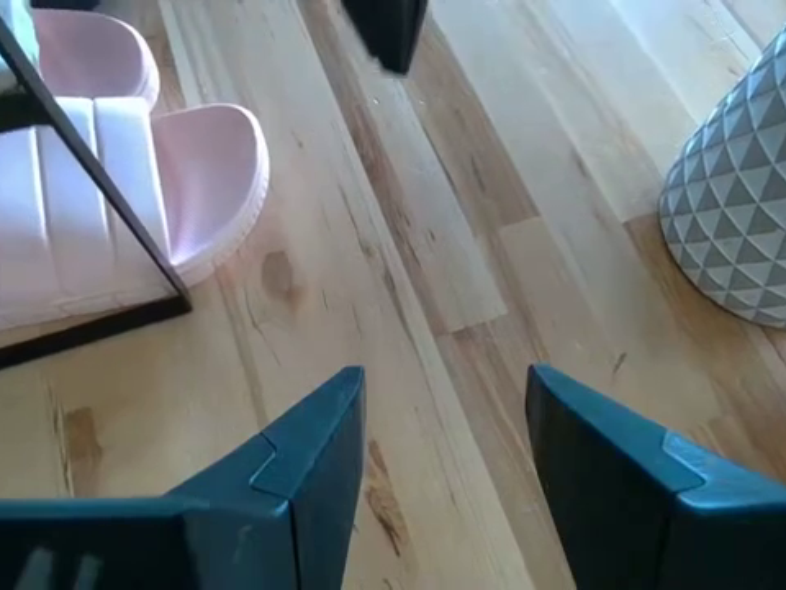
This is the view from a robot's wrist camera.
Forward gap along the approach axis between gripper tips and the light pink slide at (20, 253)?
Looks like 111 millimeters.
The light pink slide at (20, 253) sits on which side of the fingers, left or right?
left
